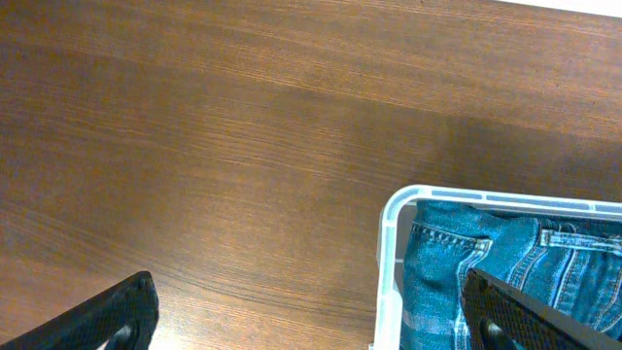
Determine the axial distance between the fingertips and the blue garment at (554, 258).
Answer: 5.3in
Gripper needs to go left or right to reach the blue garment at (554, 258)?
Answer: right
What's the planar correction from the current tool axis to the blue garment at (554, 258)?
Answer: right 8.0in, down 4.1in
